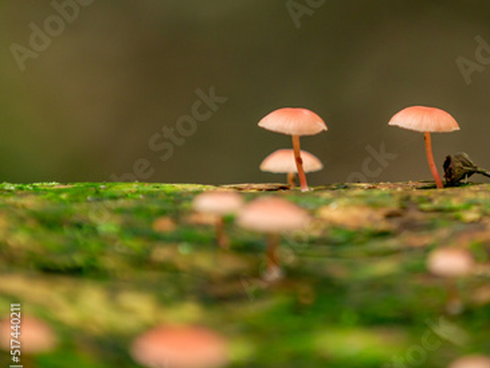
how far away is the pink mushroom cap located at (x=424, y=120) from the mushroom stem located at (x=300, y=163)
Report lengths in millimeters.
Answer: 23
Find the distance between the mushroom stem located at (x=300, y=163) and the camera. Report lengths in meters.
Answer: 0.159
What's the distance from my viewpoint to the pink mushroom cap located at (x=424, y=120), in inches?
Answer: 6.0
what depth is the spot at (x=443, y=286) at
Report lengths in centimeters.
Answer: 12.2
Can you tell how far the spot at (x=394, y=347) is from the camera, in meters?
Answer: 0.118
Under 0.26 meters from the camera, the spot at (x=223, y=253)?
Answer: yes
